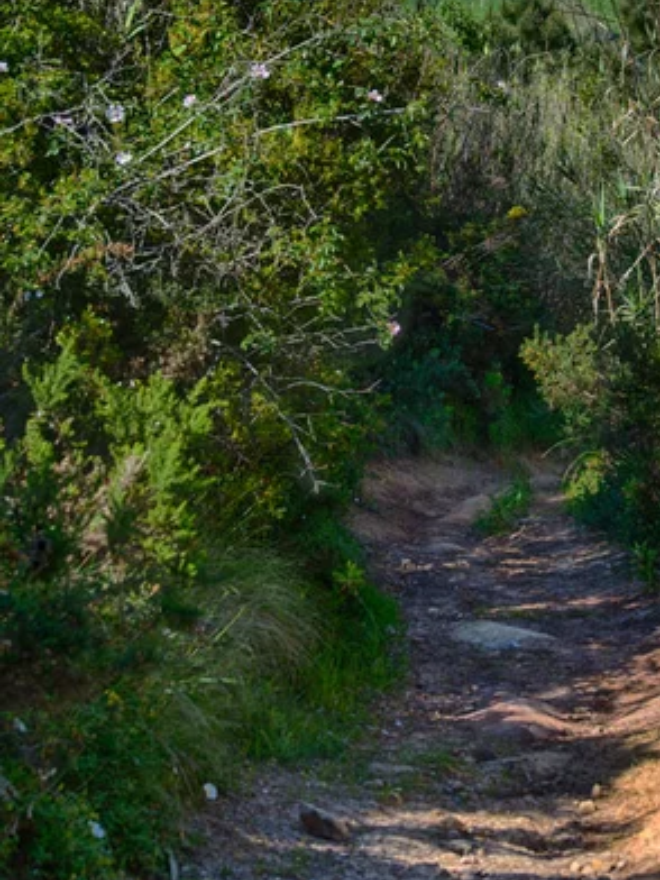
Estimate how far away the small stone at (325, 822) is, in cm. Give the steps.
Endpoints: (298, 816), (350, 838)
True size ≈ 19.4 cm
Size in the image = √((350 − 298)² + (838 − 816)²) = 56 px
Focal length ≈ 1550 px
Distance = focal length × true size / size in the image = 1550 × 19.4 / 56 = 537.0 cm
